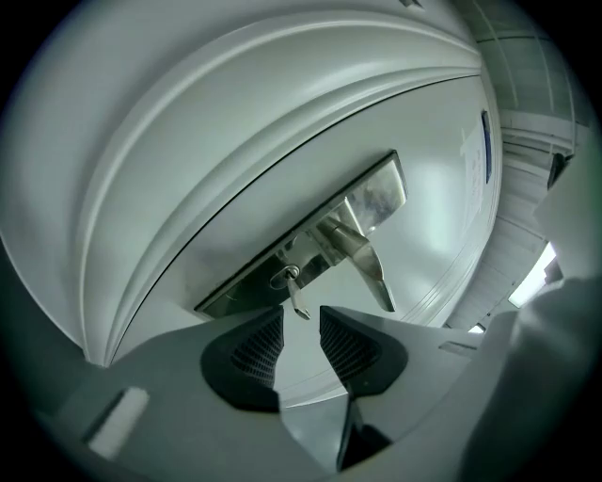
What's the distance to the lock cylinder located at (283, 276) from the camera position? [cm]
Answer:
approximately 14.4 centimeters
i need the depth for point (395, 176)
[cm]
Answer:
approximately 14.3 centimeters
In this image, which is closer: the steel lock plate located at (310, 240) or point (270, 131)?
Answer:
point (270, 131)
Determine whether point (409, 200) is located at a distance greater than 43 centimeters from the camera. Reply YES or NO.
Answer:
NO
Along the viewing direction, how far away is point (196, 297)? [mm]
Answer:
approximately 129 millimeters
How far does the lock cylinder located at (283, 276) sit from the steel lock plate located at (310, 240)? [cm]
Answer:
approximately 4.7 centimeters
